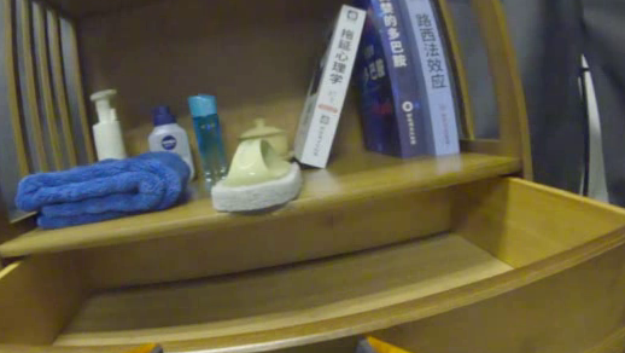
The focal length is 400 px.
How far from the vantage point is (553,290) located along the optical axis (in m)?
0.158

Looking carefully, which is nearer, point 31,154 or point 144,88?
point 31,154

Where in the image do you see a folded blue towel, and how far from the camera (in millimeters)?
(105, 186), 345 millimeters

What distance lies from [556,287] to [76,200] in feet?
1.324

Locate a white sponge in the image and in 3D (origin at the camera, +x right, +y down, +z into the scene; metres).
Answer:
(256, 171), at (-0.045, -0.005, 0.320)

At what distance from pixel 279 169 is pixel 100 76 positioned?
1.541ft

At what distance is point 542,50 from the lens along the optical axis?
2.708ft

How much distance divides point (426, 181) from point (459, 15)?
24.58 inches

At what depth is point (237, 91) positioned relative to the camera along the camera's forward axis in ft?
2.139

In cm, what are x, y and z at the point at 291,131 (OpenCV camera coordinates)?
(-3.5, -8.9, 67.2)

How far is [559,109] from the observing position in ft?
2.852

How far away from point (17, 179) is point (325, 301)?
0.647 meters

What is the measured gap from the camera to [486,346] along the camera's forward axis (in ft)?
0.506

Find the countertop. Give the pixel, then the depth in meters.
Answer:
(377, 185), 0.346 meters

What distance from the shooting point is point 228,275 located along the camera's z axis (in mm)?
448

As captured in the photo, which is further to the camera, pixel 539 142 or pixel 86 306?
pixel 539 142

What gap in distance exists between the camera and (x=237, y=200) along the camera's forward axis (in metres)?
0.313

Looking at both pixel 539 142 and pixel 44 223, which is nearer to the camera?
pixel 44 223

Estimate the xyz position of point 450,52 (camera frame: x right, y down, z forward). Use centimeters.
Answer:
(17.6, -17.8, 45.5)

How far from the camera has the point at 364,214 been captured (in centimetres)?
46.2
